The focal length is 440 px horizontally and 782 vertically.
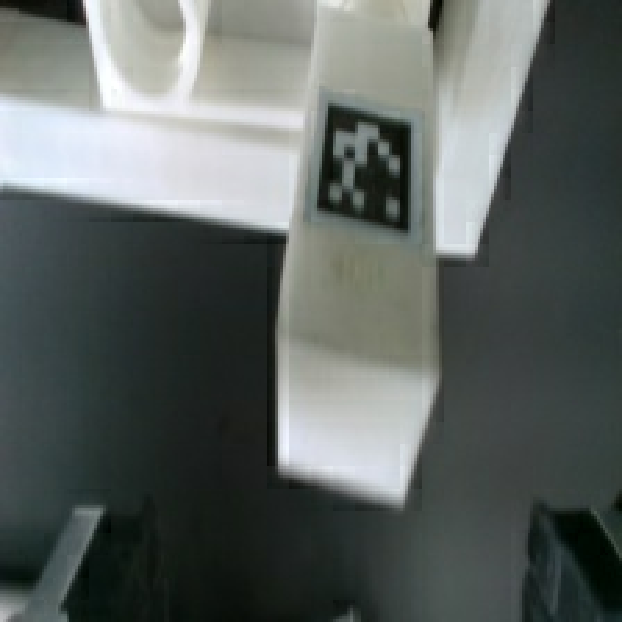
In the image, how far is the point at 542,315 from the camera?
0.732 feet

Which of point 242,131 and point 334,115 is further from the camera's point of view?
point 242,131

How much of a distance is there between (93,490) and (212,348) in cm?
11.0

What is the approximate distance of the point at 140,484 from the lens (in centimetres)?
27.4

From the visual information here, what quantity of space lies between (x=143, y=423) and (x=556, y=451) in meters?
0.247

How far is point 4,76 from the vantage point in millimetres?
156

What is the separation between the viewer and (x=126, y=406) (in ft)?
0.806

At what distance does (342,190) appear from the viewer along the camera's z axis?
10.7 centimetres

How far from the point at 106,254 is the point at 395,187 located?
150mm

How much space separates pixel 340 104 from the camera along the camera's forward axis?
11.8cm

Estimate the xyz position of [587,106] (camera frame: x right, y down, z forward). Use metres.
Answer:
(0.110, -0.045, 0.178)

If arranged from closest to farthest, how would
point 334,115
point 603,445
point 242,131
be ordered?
point 334,115
point 242,131
point 603,445

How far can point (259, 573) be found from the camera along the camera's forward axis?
1.040 feet

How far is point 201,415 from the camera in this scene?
0.817 ft

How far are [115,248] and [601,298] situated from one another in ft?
0.774

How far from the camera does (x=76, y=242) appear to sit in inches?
7.93

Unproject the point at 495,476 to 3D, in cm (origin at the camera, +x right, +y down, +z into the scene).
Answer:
(11.4, 6.1, 27.9)

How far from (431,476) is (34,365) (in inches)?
9.04

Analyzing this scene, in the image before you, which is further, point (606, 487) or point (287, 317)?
point (606, 487)

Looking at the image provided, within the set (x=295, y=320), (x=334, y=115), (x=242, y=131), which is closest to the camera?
(x=295, y=320)

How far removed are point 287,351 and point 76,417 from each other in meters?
0.204

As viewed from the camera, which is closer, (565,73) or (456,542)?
(565,73)

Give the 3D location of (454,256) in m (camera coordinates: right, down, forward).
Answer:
(0.065, -0.013, 0.207)
